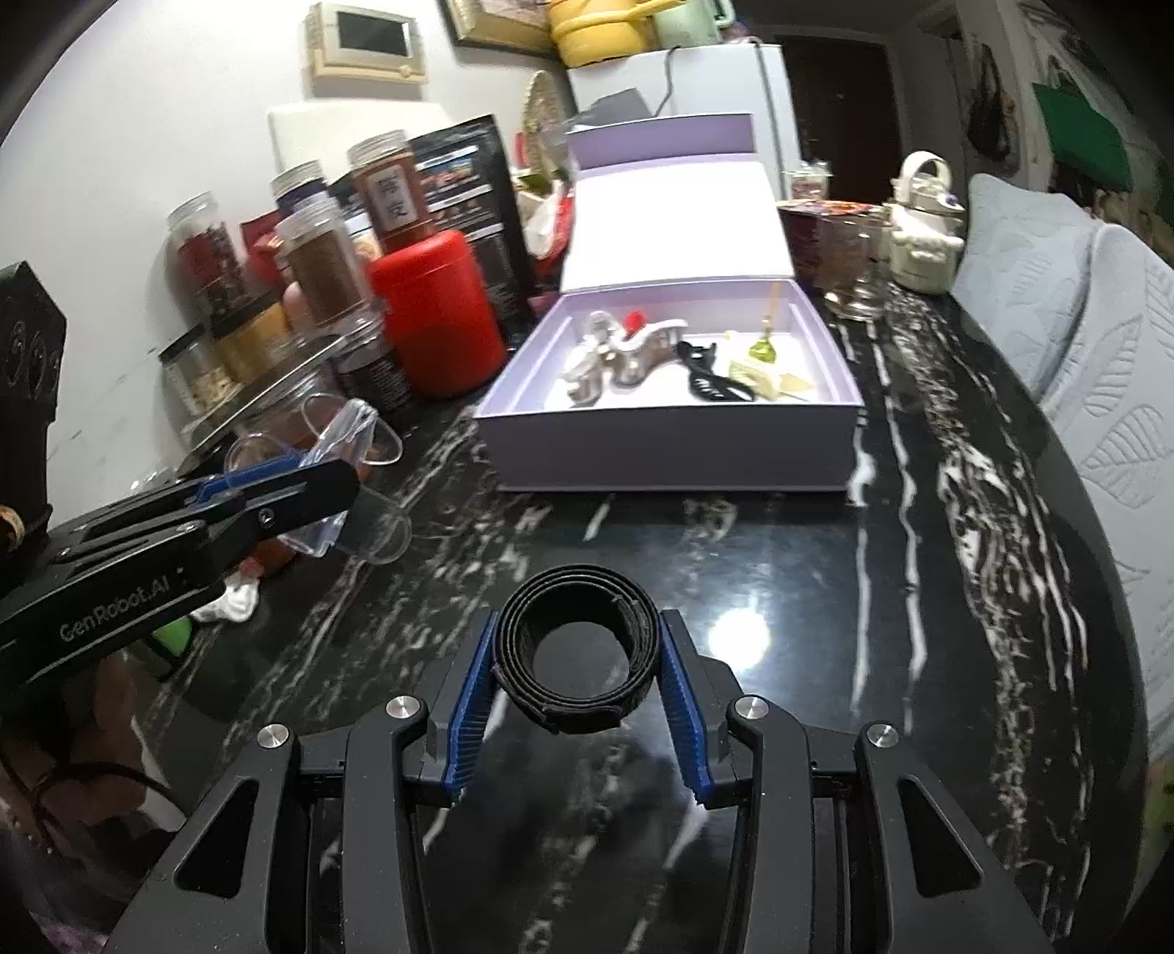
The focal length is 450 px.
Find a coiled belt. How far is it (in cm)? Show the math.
Position in the image: (556, 597)
Edges: (493, 649), (660, 649)
Apparent size = 660 - 493 = 167 px
Real size ≈ 3.9 cm
Distance from the camera = focal length × real size / apparent size = 450 × 3.9 / 167 = 10.5 cm
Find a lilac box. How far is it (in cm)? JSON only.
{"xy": [650, 435], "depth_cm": 24.1}
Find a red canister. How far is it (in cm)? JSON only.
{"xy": [442, 326], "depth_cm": 37.6}
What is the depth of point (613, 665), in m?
0.192
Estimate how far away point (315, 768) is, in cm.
6.1
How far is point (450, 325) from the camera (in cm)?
37.9
